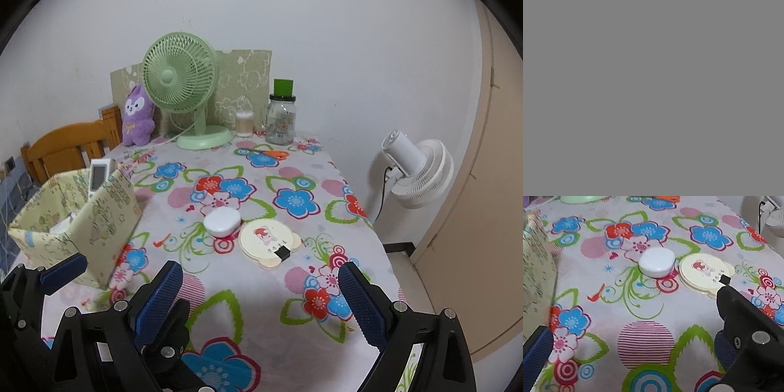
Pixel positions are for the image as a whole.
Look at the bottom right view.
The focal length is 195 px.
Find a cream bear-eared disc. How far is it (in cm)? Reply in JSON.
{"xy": [702, 272], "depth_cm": 24.8}
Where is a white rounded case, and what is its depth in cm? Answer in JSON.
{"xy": [658, 262], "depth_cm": 25.5}
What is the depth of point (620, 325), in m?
0.207
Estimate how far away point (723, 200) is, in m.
0.715
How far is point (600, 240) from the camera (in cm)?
33.5
